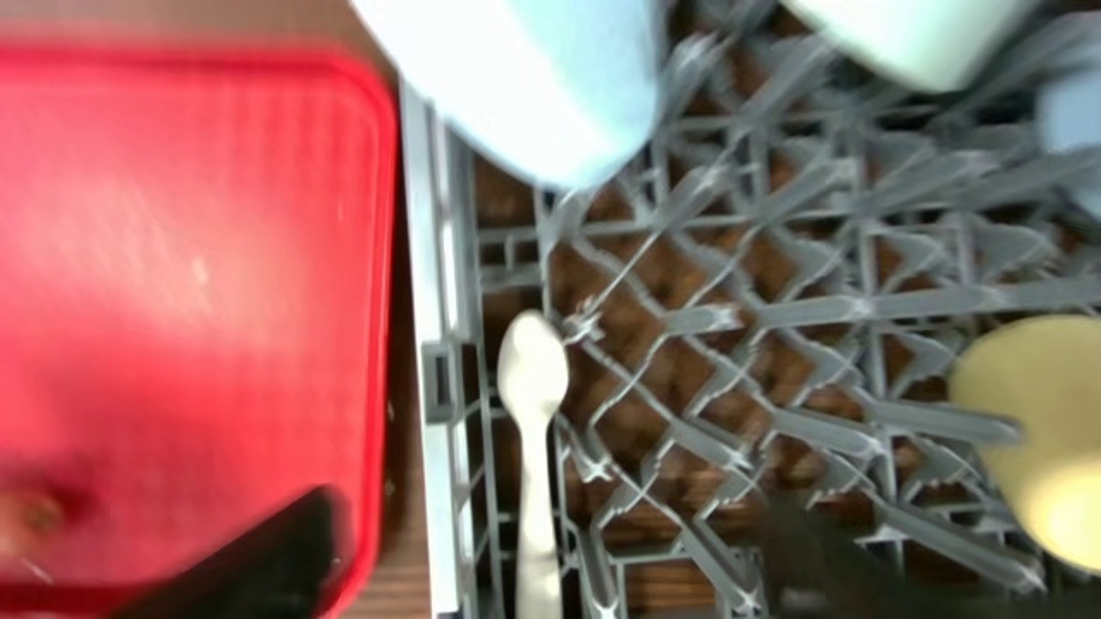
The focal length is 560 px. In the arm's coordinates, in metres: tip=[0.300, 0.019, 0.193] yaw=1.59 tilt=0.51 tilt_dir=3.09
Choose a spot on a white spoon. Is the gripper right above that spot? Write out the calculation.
White spoon: pixel (537, 449)
Where the gripper would land: (532, 410)
Offset right in the picture ≈ 0.003 m
Offset up in the picture ≈ -0.019 m
Picture right, in the arm's axes = (cos(yaw), sin(yaw)) = (cos(1.59), sin(1.59)) = (-0.019, 1.000)
Picture up, in the arm's axes = (-sin(yaw), cos(yaw)) = (-1.000, -0.019)
Move = offset right × picture right + offset up × picture up = 0.003 × (-0.019, 1.000) + (-0.019) × (-1.000, -0.019) = (0.019, 0.003) m
Goal = tip + move = (0.300, 0.019) + (0.019, 0.003) = (0.319, 0.022) m
Distance to move = √(0.019² + 0.003²) = 0.019 m
Lined up (within 0.02 m)? 0.019 < 0.02, so yes
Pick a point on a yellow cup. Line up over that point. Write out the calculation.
Yellow cup: pixel (1033, 437)
Where the gripper would land: (532, 410)
Offset right in the picture ≈ 0.188 m
Offset up in the picture ≈ -0.005 m
Picture right, in the arm's axes = (cos(yaw), sin(yaw)) = (cos(1.59), sin(1.59)) = (-0.019, 1.000)
Picture up, in the arm's axes = (-sin(yaw), cos(yaw)) = (-1.000, -0.019)
Move = offset right × picture right + offset up × picture up = 0.188 × (-0.019, 1.000) + (-0.005) × (-1.000, -0.019) = (0.001, 0.188) m
Goal = tip + move = (0.300, 0.019) + (0.001, 0.188) = (0.301, 0.207) m
Distance to move = √(0.001² + 0.188²) = 0.188 m
Lined up before moving (within 0.02 m)? 0.188 ≥ 0.02, so no
